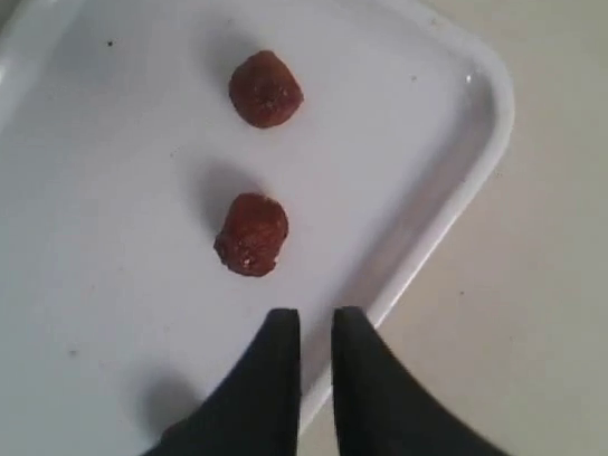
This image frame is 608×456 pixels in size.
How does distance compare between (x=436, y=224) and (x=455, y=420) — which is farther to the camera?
(x=436, y=224)

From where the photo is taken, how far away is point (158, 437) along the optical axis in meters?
0.221

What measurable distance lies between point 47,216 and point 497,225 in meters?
0.177

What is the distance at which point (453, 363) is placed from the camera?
200mm

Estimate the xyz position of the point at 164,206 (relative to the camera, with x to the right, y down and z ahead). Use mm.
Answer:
(-55, -9, 219)

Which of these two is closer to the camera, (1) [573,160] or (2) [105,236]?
(1) [573,160]

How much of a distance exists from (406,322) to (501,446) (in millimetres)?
52

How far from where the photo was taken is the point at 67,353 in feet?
0.747

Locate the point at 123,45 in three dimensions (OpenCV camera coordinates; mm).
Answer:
(-73, -74, 222)

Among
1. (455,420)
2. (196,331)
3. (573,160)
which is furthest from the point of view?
(196,331)

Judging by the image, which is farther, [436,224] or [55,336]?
[55,336]

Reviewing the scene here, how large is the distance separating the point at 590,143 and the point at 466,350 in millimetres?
84

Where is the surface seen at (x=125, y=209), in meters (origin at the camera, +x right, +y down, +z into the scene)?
(-0.072, -0.008, 0.223)

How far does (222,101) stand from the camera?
21.4 centimetres

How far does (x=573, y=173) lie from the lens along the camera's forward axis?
0.191 metres

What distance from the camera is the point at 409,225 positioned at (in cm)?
20.1

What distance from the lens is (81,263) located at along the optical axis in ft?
0.743

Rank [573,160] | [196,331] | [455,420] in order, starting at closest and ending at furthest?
[455,420]
[573,160]
[196,331]

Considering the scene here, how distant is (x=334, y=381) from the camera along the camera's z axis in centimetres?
11.9

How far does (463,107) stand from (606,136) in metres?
0.049

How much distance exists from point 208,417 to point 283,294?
133 mm

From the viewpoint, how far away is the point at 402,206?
202mm

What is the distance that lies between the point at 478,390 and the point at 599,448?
0.043 meters
